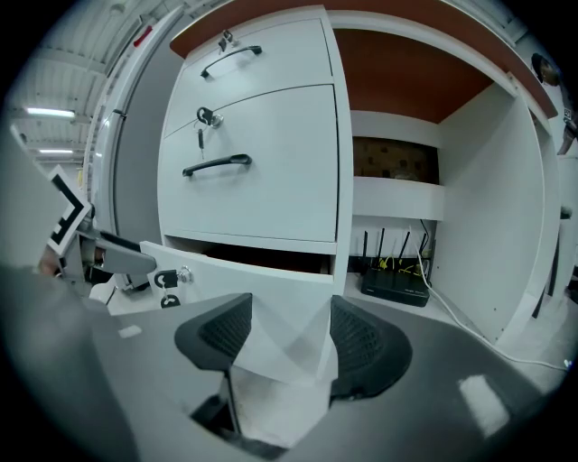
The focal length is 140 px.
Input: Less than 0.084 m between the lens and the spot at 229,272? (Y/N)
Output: N.
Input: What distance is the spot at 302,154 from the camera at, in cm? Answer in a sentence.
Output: The spot at 302,154 has a depth from the camera of 12.6 cm.
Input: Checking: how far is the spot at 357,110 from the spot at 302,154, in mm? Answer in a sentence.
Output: Measured in 3D, the distance from the spot at 357,110 to the spot at 302,154 is 569 mm.
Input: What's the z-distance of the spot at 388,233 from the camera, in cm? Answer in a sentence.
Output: Along the camera's viewing axis, the spot at 388,233 is 54.3 cm out.
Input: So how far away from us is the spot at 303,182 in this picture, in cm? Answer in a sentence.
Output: In this image, the depth of the spot at 303,182 is roughly 13.1 cm.
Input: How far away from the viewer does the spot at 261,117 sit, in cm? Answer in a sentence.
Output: The spot at 261,117 appears at a camera distance of 12.8 cm.
